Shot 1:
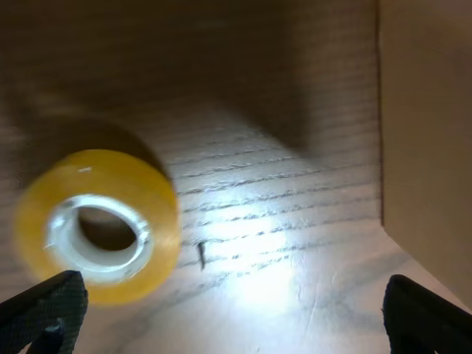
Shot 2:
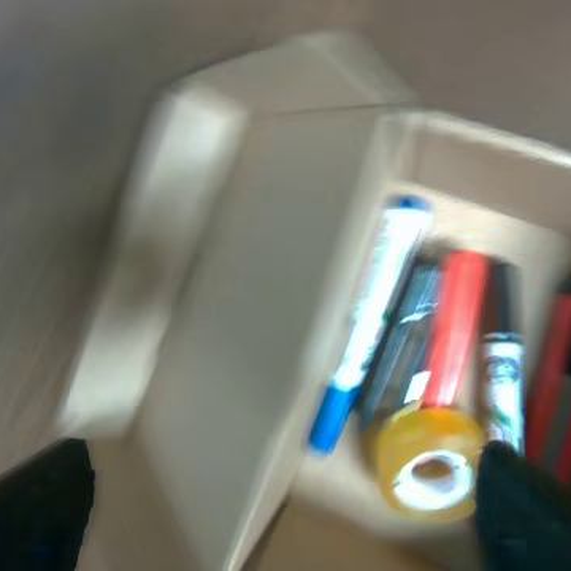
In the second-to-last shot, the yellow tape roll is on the left.
